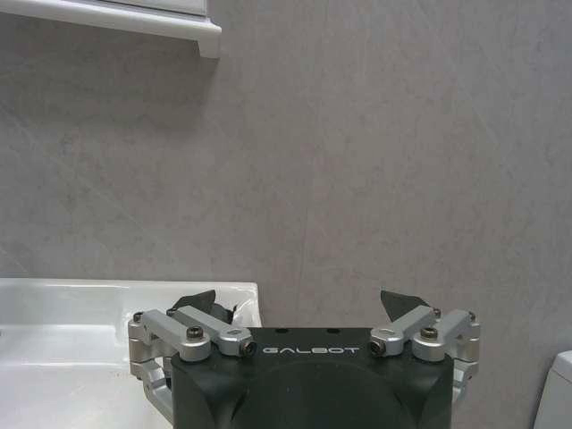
### Is the point at x=143, y=134 less than 0.23 m away from where the picture was taken? (yes/no)
no

### Is the point at x=276, y=84 less than 1 m away from where the picture was taken? (yes/no)
yes

### Is the point at x=500, y=103 less than 0.5 m away from where the picture was taken? (yes/no)
no

### Is the point at x=89, y=411 less than 0.2 m away from where the picture was taken? (yes/no)
no

### Is the point at x=440, y=211 less than 0.3 m away from where the picture was taken? (yes/no)
no

### Is the point at x=16, y=396 less than 1 m away from where the picture was taken? (yes/no)
yes

